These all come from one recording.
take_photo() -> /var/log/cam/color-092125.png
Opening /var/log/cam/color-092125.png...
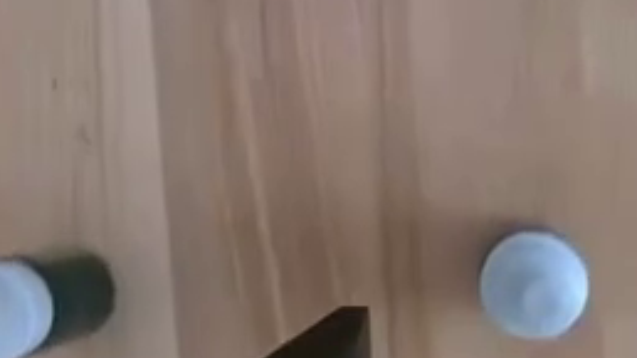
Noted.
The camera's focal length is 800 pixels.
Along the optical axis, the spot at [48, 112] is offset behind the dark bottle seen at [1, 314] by 0.038 m.
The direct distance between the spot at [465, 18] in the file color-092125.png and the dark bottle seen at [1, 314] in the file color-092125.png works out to 0.099 m.
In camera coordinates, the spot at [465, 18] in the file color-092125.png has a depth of 0.160 m.
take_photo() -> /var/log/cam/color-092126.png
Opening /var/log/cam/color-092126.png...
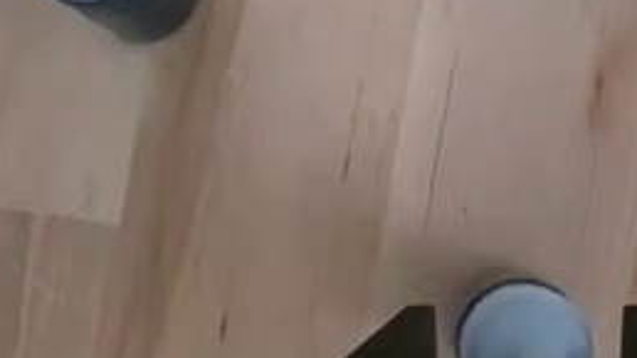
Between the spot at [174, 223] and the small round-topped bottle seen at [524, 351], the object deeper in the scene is the spot at [174, 223].
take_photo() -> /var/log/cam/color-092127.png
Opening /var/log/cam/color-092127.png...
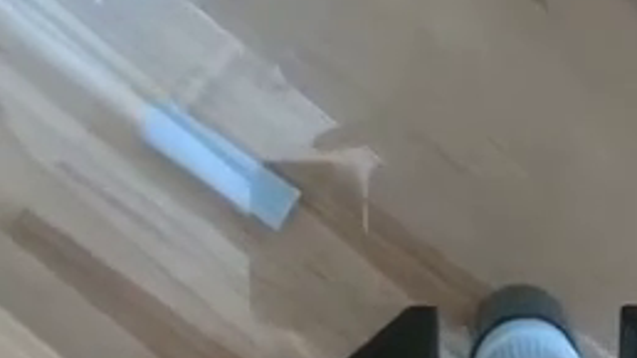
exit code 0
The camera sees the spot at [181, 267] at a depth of 0.167 m.
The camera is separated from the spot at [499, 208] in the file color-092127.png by 0.153 m.
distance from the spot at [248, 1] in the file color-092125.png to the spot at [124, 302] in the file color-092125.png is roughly 0.067 m
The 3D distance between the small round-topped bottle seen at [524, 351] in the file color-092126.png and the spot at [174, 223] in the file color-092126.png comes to 0.066 m.
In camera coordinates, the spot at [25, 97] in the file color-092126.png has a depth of 0.146 m.
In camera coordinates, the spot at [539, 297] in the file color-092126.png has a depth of 0.106 m.
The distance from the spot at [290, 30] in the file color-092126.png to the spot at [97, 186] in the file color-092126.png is 0.042 m.
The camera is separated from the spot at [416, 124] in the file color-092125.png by 0.161 m.
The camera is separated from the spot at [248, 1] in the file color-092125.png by 0.169 m.
